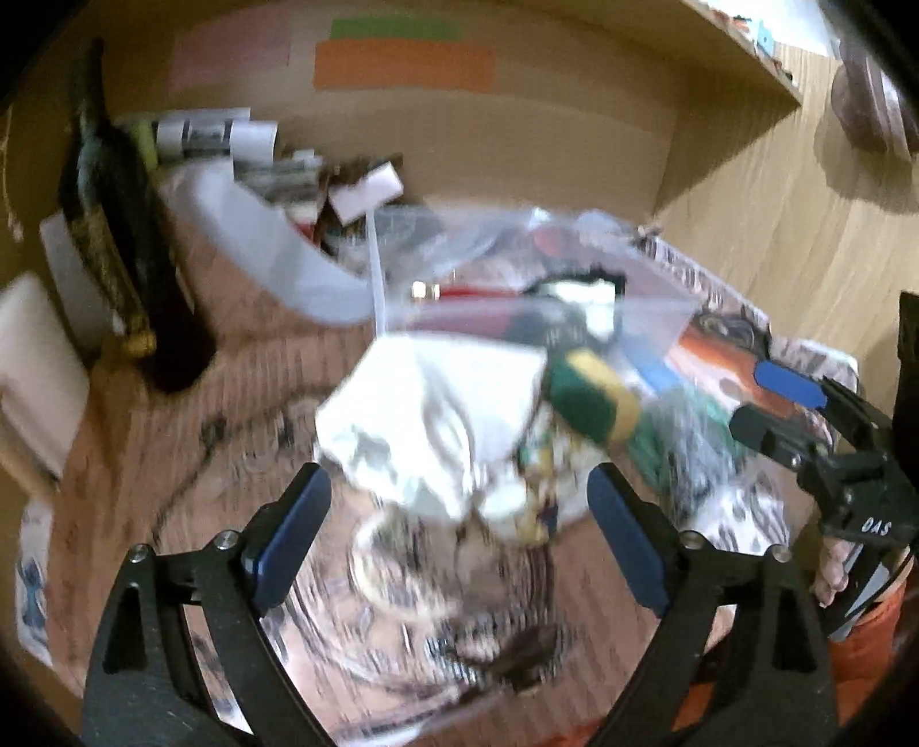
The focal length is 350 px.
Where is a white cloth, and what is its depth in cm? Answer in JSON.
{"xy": [425, 426], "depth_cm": 14.1}
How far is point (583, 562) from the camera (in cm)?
15.7
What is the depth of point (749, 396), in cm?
25.9
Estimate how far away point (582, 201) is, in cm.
46.2
